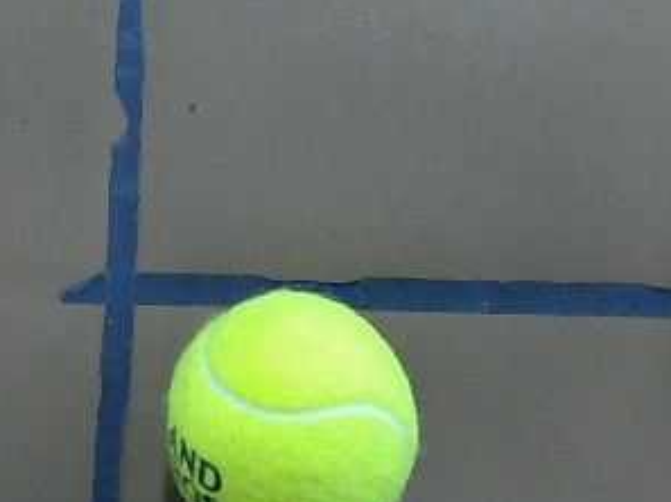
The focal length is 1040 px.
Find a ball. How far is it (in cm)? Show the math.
Position in the image: (288, 403)
Edges: (168, 427), (416, 427)
Span in pixels = 416 − 168 = 248 px
True span ≈ 6.4 cm
Depth = focal length × true span / span in pixels = 1040 × 6.4 / 248 = 26.8 cm
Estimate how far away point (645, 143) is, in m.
0.323
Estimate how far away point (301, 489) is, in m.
0.254
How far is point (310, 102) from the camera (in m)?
0.334
